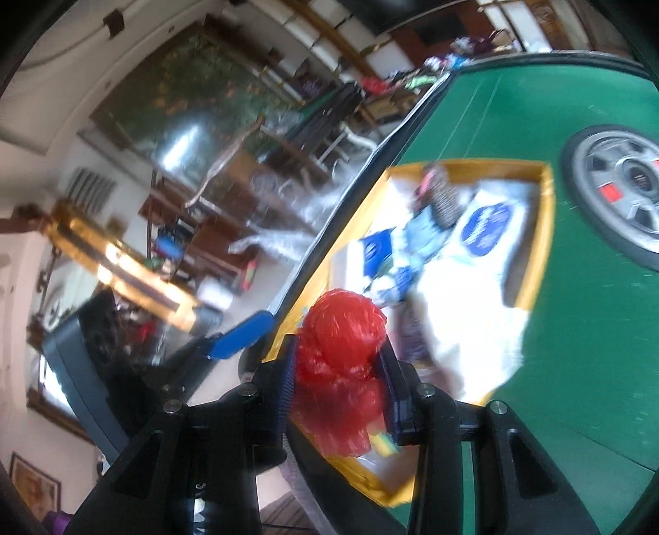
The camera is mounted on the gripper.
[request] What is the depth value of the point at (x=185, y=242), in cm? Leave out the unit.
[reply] 243.2
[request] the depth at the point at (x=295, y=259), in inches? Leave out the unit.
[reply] 28.8
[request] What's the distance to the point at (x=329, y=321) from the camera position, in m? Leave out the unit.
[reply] 0.110
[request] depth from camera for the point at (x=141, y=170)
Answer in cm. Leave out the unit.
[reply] 206.0
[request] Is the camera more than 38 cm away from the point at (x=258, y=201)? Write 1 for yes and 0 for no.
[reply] 1
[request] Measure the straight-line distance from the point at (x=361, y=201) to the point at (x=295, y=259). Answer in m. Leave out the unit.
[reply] 0.395
